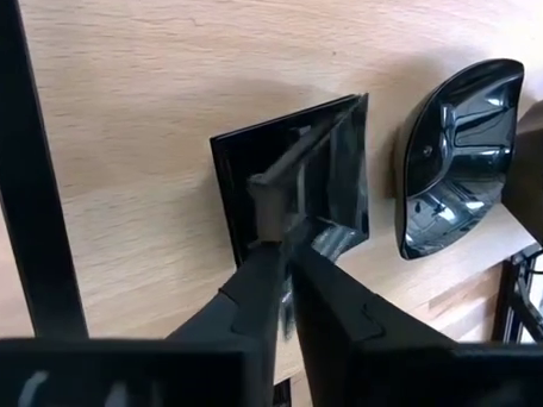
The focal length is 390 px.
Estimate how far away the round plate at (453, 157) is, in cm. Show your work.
Actual size ~ 8.9 cm
Opposite edges: (442, 249), (469, 67)
Size in the image = sqrt((469 - 442)**2 + (249 - 67)**2) = 184 px
Depth = focal length * actual size / size in the image = 390 * 8.9 / 184 = 18.9 cm
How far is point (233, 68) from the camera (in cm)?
13.0
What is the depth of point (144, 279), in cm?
13.5
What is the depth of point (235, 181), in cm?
12.4
